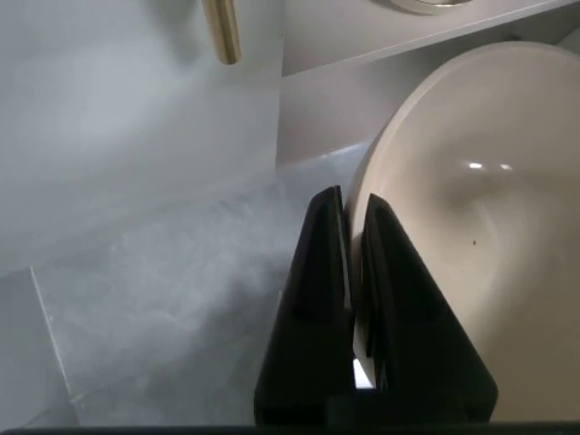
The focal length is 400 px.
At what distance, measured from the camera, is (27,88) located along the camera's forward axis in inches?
8.55

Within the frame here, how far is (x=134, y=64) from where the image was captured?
226 millimetres

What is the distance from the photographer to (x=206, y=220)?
2.315 ft

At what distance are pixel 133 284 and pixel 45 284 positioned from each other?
13.7 centimetres

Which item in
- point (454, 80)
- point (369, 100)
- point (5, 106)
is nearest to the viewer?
point (454, 80)

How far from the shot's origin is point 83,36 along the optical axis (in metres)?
0.192

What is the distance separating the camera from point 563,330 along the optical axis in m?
0.152

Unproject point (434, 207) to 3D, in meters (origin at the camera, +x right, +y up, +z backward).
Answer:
(0.060, 0.004, -0.159)

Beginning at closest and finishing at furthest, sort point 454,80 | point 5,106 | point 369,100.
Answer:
point 454,80, point 5,106, point 369,100

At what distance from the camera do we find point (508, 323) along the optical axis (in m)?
0.160

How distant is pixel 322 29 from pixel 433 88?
25.6cm

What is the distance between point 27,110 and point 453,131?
23.2 cm

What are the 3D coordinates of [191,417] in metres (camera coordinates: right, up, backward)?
(-0.173, -0.356, -0.709)

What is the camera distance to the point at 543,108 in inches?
5.47

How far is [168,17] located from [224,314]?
579mm

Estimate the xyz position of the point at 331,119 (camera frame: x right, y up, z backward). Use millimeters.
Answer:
(70, 162, -649)

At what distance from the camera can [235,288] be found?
710 millimetres

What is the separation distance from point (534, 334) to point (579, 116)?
0.290 ft

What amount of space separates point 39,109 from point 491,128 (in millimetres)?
242

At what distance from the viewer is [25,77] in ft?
0.683

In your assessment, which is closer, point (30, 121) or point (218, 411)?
point (30, 121)

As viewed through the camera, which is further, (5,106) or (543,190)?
(5,106)

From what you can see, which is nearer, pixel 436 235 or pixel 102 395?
pixel 436 235
